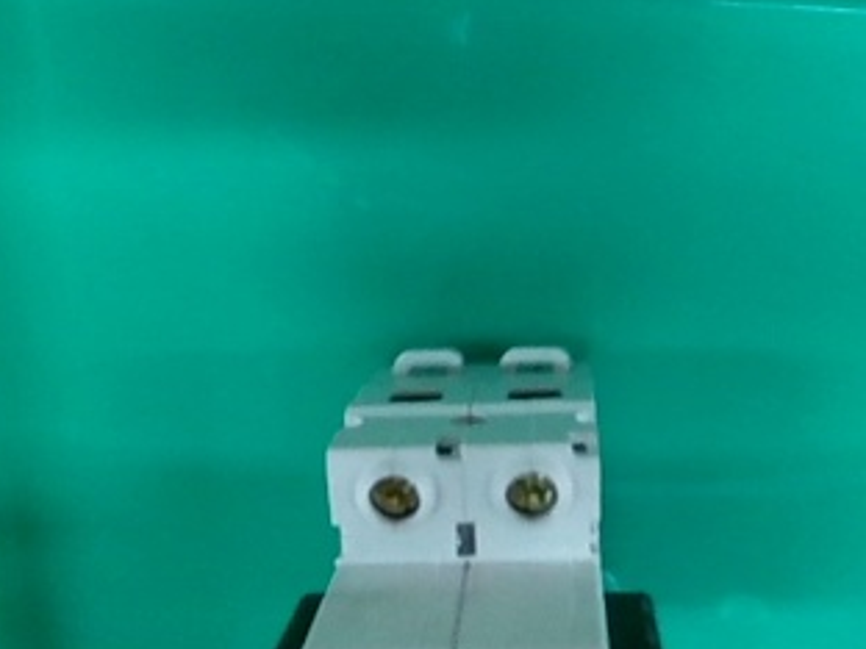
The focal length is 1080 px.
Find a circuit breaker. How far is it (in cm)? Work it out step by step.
Position in the image: (467, 622)
Opposite edges: (309, 633), (609, 633)
Size in pixels = 609 - 309 = 300 px
True size ≈ 3.7 cm
Depth = focal length * true size / size in pixels = 1080 * 3.7 / 300 = 13.3 cm
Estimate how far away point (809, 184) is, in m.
0.168
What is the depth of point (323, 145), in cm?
17.0
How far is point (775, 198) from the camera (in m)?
0.169
